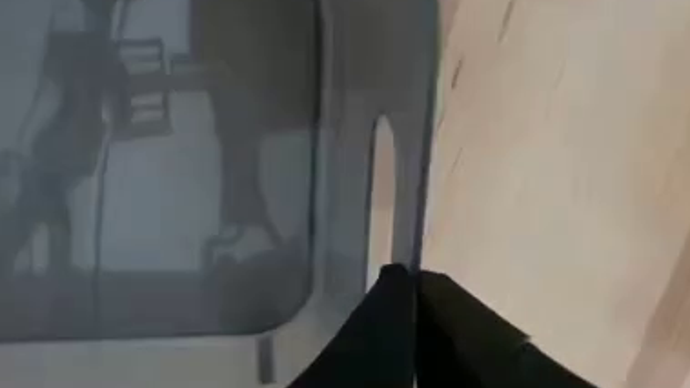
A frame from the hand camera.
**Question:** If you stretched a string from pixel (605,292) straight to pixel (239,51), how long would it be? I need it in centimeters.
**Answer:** 15.2 centimetres.

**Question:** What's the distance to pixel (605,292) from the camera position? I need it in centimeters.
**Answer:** 21.1 centimetres.

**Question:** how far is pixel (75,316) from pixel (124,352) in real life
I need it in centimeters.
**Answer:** 1.9 centimetres.

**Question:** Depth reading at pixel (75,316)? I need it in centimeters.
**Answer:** 18.3 centimetres.

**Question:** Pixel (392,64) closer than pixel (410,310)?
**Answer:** No.

